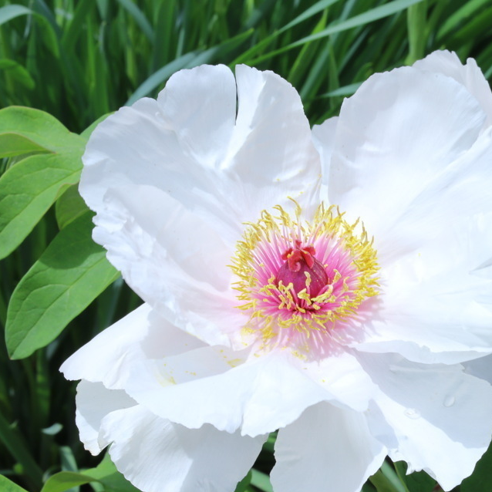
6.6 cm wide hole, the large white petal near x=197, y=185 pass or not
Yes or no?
no
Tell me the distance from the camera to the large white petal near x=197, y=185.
~39.9 cm
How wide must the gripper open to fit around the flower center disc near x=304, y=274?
~5.0 cm
